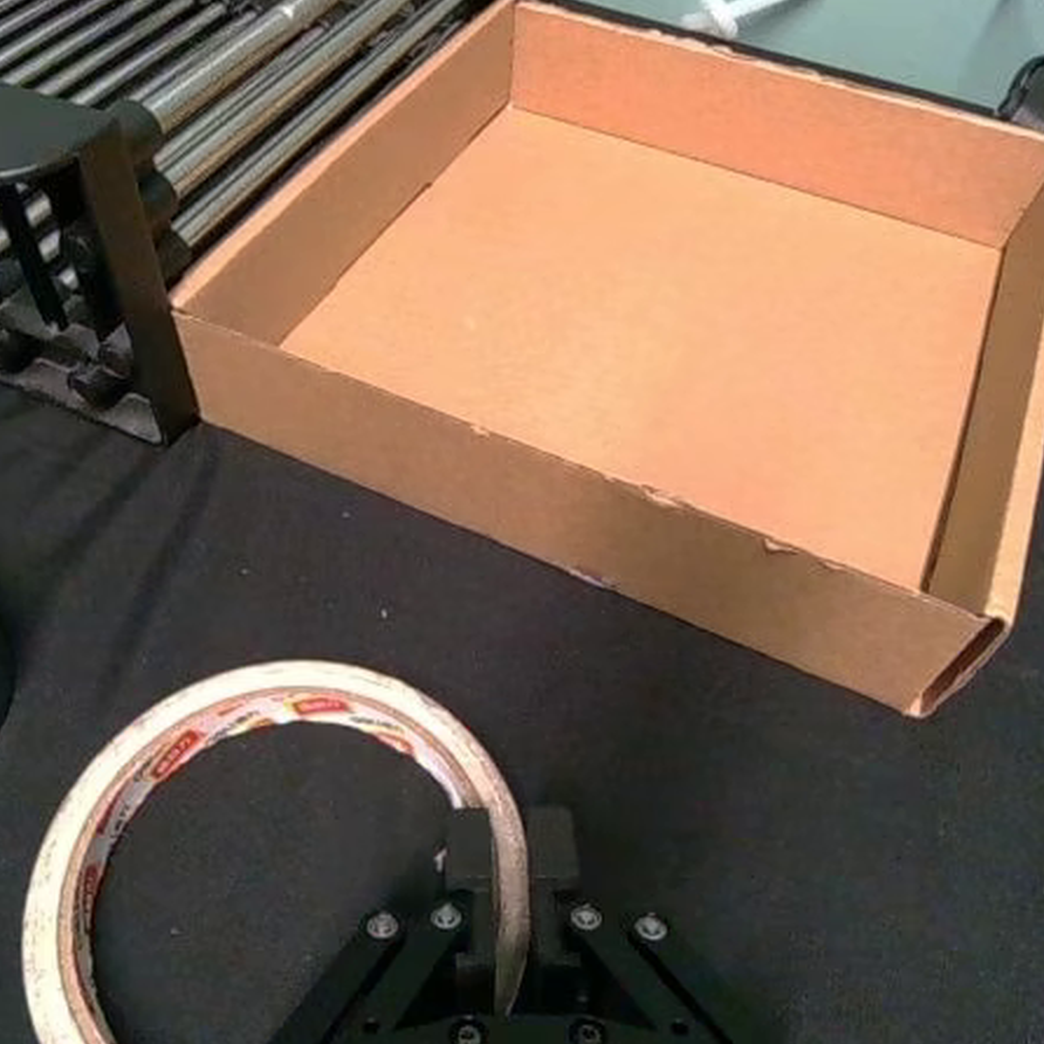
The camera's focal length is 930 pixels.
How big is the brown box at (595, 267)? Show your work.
Physical size ≈ 20.1 cm
Edges: (320, 155), (1042, 450)
Size in the image = √((1042 − 320)² + (450 − 155)²) = 780 px
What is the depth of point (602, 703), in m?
0.205
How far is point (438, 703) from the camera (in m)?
0.204
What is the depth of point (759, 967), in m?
0.173
